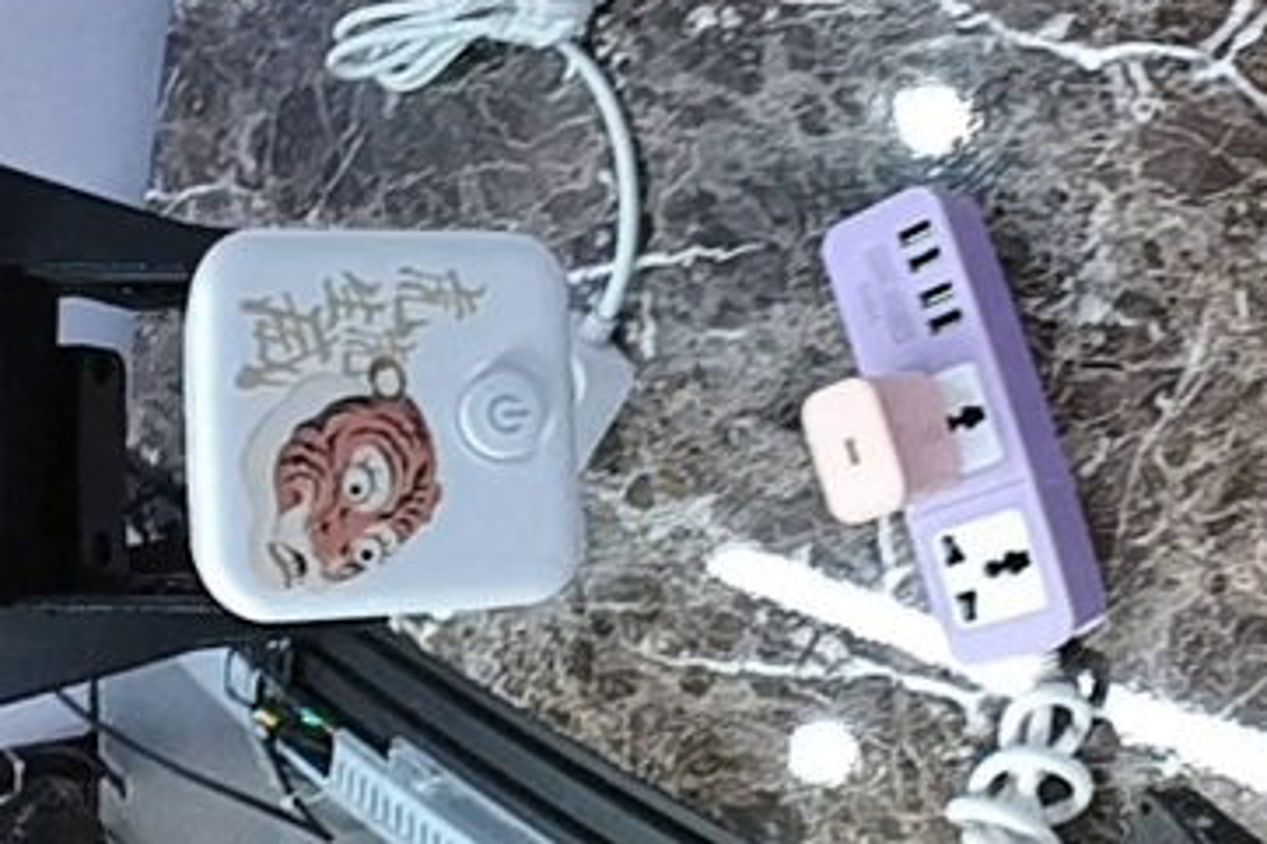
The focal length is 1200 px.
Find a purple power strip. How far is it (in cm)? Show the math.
Location: (1006, 555)
Opposite edges: (894, 198), (1036, 653)
Size in the image = sqrt((1036 - 894)**2 + (653 - 198)**2) = 477 px
Actual size ~ 15.7 cm
Distance = focal length * actual size / size in the image = 1200 * 15.7 / 477 = 39.5 cm
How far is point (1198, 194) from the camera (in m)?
0.35
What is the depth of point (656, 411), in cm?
50.3
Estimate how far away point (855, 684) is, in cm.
43.2
